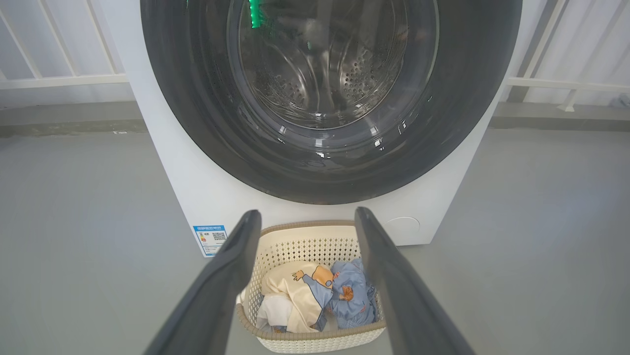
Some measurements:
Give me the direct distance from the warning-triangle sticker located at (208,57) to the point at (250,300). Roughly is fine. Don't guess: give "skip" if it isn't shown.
skip
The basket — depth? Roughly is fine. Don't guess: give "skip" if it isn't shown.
22 in.
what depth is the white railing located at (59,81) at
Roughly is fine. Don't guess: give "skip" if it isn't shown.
40 in.
